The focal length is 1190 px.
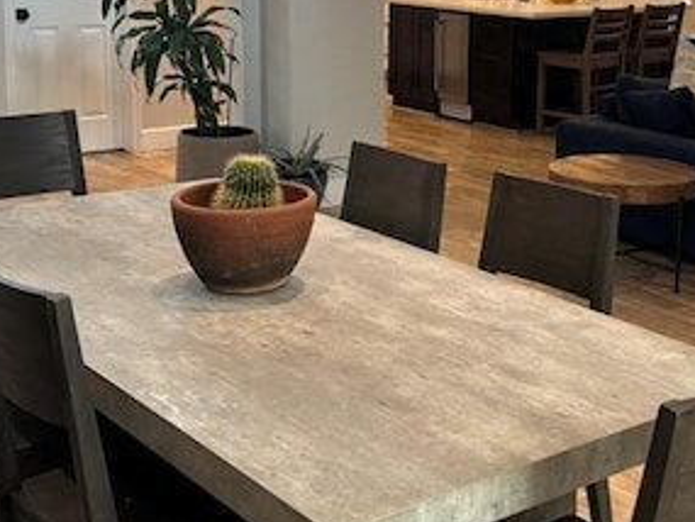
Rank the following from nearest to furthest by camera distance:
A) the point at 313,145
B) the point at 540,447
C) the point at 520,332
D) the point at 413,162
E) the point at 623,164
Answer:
1. the point at 540,447
2. the point at 520,332
3. the point at 413,162
4. the point at 623,164
5. the point at 313,145

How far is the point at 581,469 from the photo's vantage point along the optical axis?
1743 millimetres

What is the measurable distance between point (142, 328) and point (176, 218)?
232 mm

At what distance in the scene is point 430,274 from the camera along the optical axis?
101 inches

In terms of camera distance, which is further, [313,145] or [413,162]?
[313,145]

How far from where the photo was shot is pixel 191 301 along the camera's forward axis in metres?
2.38

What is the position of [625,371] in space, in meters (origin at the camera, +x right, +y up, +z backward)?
(0.47, -0.19, -2.02)

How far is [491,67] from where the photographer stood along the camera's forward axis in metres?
8.43

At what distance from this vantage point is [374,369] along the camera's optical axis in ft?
6.64

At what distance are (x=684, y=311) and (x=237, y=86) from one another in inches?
107

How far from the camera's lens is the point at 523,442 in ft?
5.73

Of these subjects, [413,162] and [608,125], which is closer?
[413,162]

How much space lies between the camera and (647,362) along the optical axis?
6.77 feet

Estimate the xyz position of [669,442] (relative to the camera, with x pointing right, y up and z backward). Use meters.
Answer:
(0.40, -0.23, -1.48)

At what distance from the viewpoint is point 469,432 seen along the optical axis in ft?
5.85

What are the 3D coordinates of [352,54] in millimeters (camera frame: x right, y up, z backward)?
(25, 1068, -6097)

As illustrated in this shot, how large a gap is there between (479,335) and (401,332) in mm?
143

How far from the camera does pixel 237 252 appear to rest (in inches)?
91.4

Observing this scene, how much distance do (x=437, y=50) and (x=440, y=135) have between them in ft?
3.41

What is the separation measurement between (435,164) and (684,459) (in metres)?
1.56

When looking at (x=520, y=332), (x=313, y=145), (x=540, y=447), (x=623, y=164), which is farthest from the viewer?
(x=313, y=145)

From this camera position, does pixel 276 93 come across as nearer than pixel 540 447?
No

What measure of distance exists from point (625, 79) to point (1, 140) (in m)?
3.29
